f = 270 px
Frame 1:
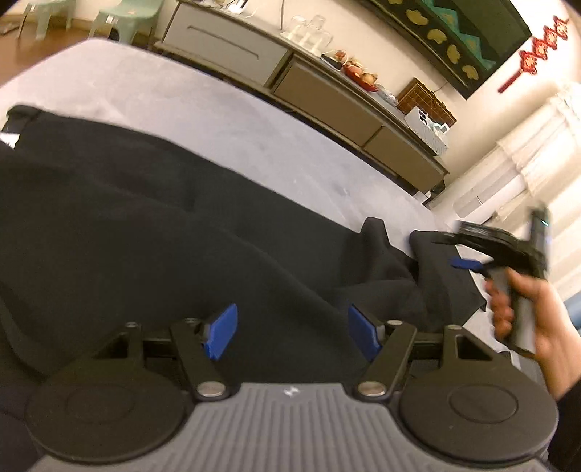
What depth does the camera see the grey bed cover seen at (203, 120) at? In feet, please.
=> 1.0
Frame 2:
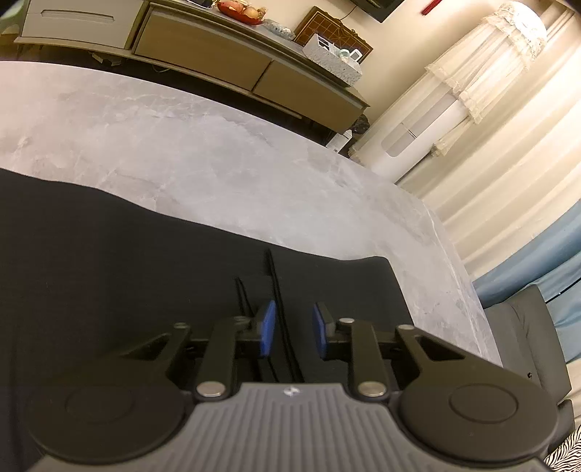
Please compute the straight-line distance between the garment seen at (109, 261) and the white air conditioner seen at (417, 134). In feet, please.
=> 5.2
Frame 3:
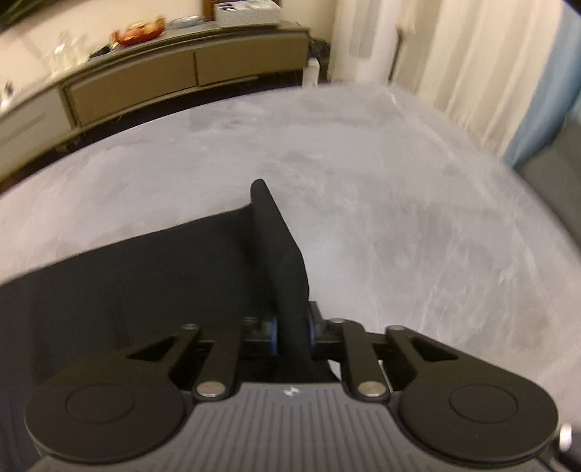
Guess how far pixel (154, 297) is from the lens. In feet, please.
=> 0.5
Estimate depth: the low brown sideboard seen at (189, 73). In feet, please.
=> 2.9
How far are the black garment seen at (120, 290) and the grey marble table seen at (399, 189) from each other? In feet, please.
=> 0.8
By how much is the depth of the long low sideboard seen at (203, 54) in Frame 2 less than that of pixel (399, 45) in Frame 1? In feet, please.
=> 1.1
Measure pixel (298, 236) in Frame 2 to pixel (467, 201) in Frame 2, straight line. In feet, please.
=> 5.1
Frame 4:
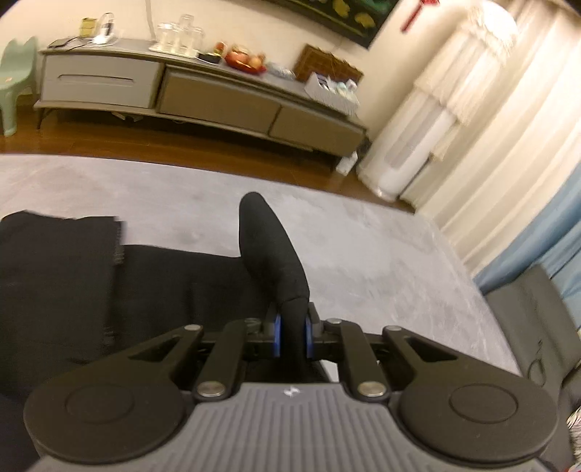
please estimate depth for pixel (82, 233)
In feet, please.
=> 0.7
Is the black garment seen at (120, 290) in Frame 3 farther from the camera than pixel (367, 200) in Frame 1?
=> no
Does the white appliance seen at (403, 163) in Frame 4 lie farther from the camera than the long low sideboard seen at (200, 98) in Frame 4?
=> yes
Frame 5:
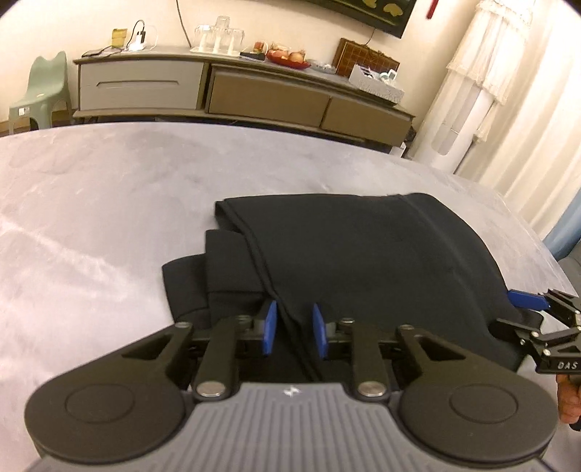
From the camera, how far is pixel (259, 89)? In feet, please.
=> 3.4
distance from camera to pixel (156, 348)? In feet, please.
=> 0.3
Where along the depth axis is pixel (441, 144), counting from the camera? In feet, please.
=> 4.8
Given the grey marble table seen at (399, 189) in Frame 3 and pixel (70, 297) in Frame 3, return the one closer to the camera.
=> pixel (70, 297) in Frame 3
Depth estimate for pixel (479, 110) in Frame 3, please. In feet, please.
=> 3.3
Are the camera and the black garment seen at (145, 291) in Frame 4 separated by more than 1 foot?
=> no
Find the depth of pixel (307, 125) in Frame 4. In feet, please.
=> 4.2
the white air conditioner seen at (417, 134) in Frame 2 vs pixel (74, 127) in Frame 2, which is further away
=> white air conditioner seen at (417, 134) in Frame 2
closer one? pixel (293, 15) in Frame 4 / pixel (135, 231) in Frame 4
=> pixel (135, 231) in Frame 4
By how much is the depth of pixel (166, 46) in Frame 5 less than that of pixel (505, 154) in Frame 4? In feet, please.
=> 1.0
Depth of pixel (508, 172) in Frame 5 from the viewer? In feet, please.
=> 4.3
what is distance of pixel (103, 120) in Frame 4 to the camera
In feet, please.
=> 3.3
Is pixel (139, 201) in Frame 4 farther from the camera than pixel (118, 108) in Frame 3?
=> no
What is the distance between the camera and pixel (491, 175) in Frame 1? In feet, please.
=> 4.6
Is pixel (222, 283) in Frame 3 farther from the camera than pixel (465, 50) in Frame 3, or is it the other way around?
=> pixel (465, 50) in Frame 3
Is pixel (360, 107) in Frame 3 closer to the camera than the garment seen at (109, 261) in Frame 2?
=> no
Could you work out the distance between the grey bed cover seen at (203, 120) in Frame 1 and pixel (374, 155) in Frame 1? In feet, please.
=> 4.2
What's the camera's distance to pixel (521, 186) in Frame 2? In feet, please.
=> 3.5
